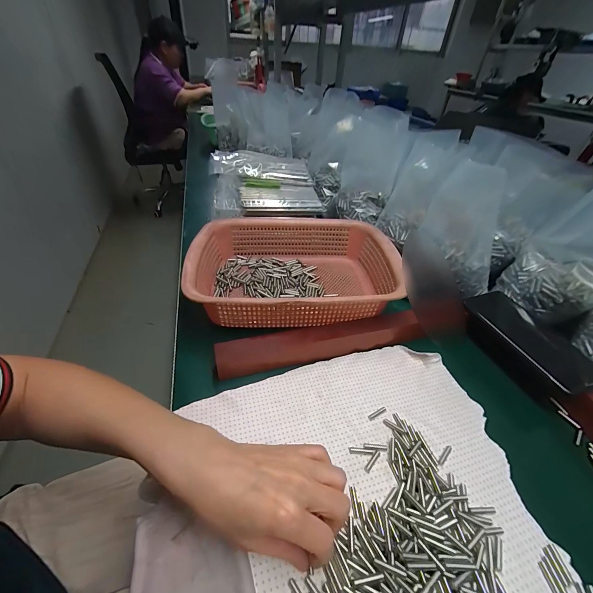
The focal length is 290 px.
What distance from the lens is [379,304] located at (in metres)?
0.372

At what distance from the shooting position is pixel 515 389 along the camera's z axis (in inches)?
14.91

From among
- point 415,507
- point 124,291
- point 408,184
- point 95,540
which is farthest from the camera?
point 124,291

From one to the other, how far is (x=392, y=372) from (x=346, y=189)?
39.4cm

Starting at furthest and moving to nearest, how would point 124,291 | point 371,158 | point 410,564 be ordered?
point 124,291 > point 371,158 > point 410,564

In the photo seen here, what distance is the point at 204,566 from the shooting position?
0.688ft

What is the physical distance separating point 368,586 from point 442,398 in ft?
0.656

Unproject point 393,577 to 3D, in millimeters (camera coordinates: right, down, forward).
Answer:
(69, 201, 205)

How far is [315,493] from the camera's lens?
0.201 m

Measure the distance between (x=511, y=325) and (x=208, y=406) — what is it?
0.441 metres

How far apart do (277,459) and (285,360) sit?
143 mm

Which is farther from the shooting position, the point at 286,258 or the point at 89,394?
the point at 286,258

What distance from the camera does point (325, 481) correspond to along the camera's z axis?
0.213 metres

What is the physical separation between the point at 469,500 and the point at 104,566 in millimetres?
378

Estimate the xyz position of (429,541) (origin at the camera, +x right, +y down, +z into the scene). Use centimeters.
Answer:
(10.4, 19.1, 22.4)

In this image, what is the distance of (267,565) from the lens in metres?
0.215

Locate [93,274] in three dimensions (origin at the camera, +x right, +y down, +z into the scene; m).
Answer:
(-1.219, -0.133, 1.718)

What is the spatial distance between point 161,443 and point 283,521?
0.103m

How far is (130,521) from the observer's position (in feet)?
1.055

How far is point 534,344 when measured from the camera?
1.357 feet

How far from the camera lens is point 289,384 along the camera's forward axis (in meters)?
0.335

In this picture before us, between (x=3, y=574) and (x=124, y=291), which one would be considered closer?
(x=3, y=574)

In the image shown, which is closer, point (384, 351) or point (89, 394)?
point (89, 394)
